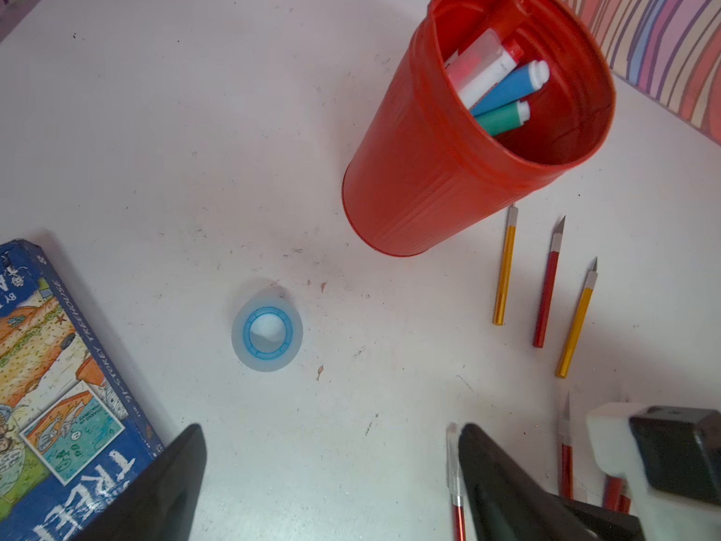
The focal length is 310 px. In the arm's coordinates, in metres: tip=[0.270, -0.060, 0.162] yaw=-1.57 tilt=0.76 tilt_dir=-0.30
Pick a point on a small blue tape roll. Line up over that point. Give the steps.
Small blue tape roll: pixel (267, 332)
Where the gripper would land: (278, 390)
Error right in the picture: about -0.010 m
Error up in the picture: about 0.040 m
Picture right, in the arm's axes = (cos(yaw), sin(yaw)) = (cos(-1.57), sin(-1.57)) = (0.001, -1.000)
Picture up, in the arm's axes = (-sin(yaw), cos(yaw)) = (1.000, 0.001)
Move = error right * picture right + error up * picture up = -0.010 * (0.001, -1.000) + 0.040 * (1.000, 0.001) = (0.040, 0.010) m
Target = tip + move = (0.270, -0.060) + (0.040, 0.010) = (0.310, -0.050) m
Distance to move = sqrt(0.040^2 + 0.010^2) = 0.041 m
Already lined up (within 0.02 m)? 0.041 >= 0.02, so no
